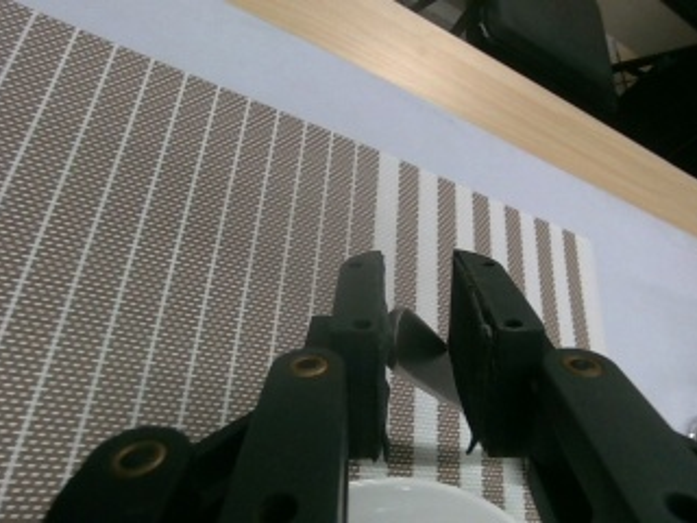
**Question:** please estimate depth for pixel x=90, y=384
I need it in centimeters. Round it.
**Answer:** 14 cm

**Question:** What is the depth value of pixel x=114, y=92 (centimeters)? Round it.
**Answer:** 17 cm

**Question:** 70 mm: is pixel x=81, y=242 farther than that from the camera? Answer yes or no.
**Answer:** Yes

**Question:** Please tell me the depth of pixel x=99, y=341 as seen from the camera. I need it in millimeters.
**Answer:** 145 mm

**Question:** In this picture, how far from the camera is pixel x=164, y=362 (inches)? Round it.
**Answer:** 6 in

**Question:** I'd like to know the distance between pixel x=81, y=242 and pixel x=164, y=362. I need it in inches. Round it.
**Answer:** 2 in

